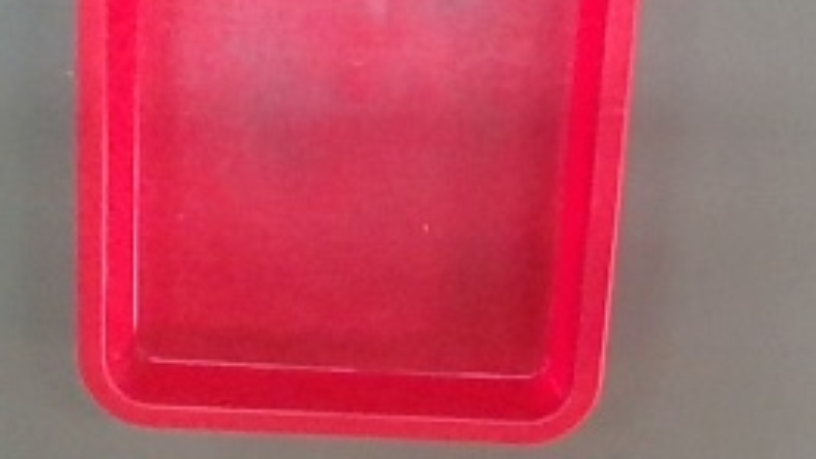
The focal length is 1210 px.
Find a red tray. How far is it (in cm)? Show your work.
Location: (342, 97)
Opposite edges: (78, 85), (629, 113)
Size in the image = √((629 - 78)² + (113 - 85)²) = 552 px
True size ≈ 26.6 cm
Distance from the camera = focal length · true size / size in the image = 1210 · 26.6 / 552 = 58.3 cm
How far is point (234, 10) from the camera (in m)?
0.594
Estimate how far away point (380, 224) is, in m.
0.616
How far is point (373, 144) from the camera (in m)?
0.608
